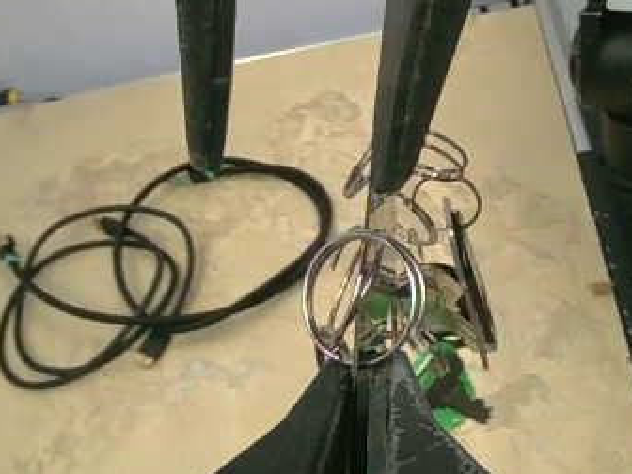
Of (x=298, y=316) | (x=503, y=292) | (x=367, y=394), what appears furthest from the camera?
(x=298, y=316)

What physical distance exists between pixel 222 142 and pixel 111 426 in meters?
0.460

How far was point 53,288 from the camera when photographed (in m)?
0.644

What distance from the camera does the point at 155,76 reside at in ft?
2.861

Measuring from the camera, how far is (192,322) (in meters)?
0.567

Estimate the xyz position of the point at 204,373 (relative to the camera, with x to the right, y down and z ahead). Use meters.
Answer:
(-0.072, 0.090, 0.548)

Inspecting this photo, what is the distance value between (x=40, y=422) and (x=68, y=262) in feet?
0.466

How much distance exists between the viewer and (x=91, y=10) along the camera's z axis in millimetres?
815

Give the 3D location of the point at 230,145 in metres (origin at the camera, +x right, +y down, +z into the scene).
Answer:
(-0.071, -0.078, 0.702)

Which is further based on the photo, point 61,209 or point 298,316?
point 61,209

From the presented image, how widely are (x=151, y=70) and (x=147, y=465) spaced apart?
47.7cm

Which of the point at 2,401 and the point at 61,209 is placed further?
the point at 61,209

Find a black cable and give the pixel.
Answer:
(151, 254)

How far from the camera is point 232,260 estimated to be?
609 mm

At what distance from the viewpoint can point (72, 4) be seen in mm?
811

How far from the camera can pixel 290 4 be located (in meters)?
0.795

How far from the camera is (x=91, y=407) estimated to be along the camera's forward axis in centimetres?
55.9

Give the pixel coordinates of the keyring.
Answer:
[362,288]

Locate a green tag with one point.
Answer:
(463, 409)

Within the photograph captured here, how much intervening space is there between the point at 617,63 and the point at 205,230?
1.108ft
